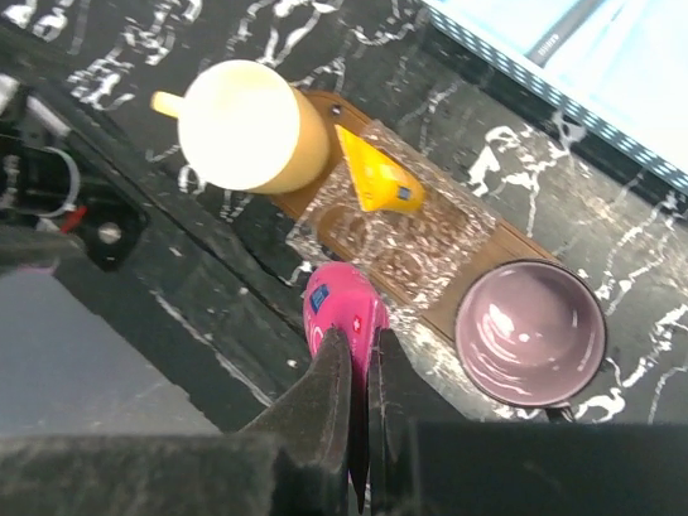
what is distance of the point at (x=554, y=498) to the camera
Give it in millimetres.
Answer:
Roughly 30 millimetres from the viewpoint.
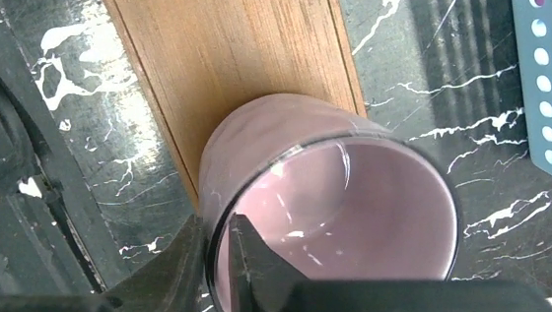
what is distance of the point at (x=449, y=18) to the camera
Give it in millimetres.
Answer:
Roughly 244 millimetres from the viewpoint.
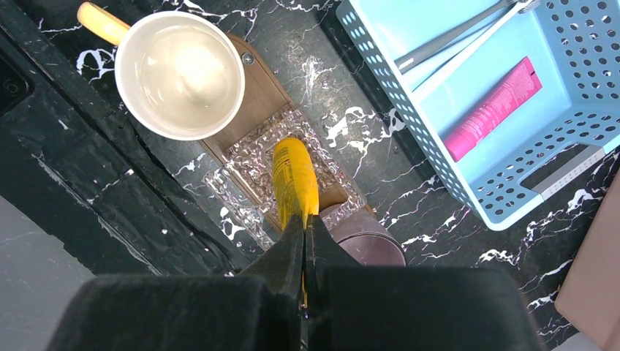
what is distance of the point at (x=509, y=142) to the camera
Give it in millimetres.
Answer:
Roughly 399 millimetres from the viewpoint.
